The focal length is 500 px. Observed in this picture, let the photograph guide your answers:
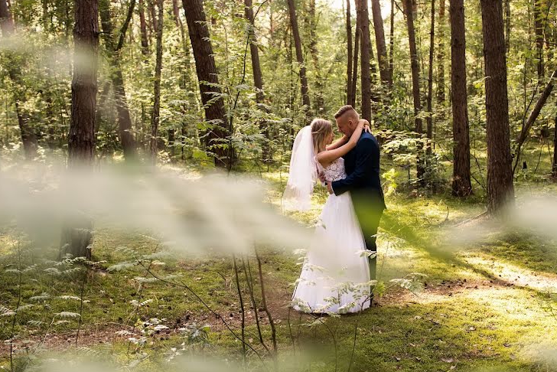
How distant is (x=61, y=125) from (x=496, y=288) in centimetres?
1684

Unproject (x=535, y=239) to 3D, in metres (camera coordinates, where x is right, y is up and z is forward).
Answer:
(4.64, -0.96, 8.83)

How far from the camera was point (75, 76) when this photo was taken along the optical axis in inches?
271

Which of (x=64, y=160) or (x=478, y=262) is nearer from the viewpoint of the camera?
(x=478, y=262)

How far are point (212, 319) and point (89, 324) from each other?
137 centimetres

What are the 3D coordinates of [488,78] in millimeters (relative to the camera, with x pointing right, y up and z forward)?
(3728, 1908, 8744)

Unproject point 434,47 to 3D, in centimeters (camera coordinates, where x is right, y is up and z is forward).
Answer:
(535, 472, 1693)

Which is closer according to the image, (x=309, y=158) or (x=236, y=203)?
(x=236, y=203)

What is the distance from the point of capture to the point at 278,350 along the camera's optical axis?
4.97 meters

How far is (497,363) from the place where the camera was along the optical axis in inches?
178

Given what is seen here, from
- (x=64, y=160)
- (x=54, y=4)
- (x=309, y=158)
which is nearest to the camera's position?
(x=309, y=158)

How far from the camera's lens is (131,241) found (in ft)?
29.1

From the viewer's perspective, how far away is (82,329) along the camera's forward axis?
5.59 m

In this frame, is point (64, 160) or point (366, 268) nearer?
point (366, 268)

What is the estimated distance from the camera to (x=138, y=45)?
20039 millimetres

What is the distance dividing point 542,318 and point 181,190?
499cm

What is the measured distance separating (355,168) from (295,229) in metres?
3.64

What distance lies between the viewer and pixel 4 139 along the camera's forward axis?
74.8 ft

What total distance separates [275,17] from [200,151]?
29.3m

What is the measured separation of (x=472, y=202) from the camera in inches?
465

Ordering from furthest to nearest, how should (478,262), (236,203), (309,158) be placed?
(478,262) > (309,158) > (236,203)

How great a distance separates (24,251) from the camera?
20.6 feet

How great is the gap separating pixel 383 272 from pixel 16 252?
216 inches
